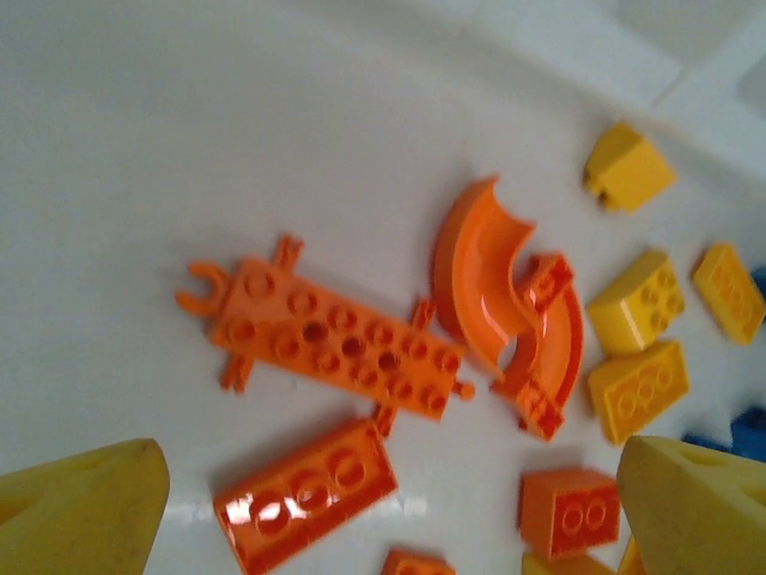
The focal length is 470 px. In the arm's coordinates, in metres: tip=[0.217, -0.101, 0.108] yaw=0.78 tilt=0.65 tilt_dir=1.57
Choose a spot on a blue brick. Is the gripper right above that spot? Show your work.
Blue brick: pixel (745, 433)
Spot straight below the gripper: (271, 380)
Error right in the picture: about 0.311 m
Error up in the picture: about -0.064 m
Picture right, in the arm's axes = (cos(yaw), sin(yaw)) = (cos(0.78), sin(0.78)) = (0.711, 0.703)
Picture up, in the arm's axes = (-sin(yaw), cos(yaw)) = (-0.703, 0.711)
Move = error right * picture right + error up * picture up = 0.311 * (0.711, 0.703) + (-0.064) * (-0.703, 0.711) = (0.266, 0.173) m
New position = tip + move = (0.217, -0.101) + (0.266, 0.173) = (0.483, 0.072) m
Length of the move = sqrt(0.266^2 + 0.173^2) = 0.317 m
Lined up (within 0.02 m)? 0.317 >= 0.02, so no
